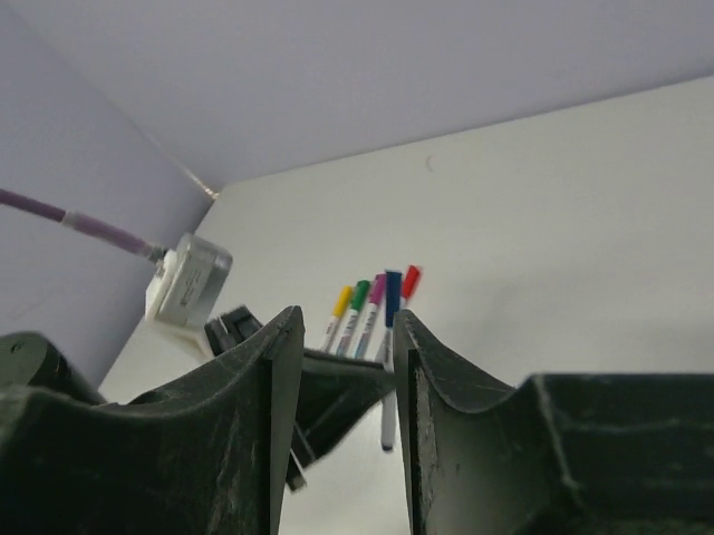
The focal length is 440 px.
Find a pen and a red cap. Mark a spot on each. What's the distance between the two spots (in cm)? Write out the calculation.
Pen: pixel (363, 287), depth ≈ 52.0 cm
Red cap: pixel (413, 278), depth ≈ 49.3 cm
Gap in the image plane ≈ 5.8 cm
Depth gap = 52.0 − 49.3 = 2.7 cm
Total distance = √(gap in the image plane² + depth gap²) = √(5.8² + 2.7²) = 6.4 cm
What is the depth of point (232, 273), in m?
0.69
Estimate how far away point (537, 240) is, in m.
0.45
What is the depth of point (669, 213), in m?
0.40
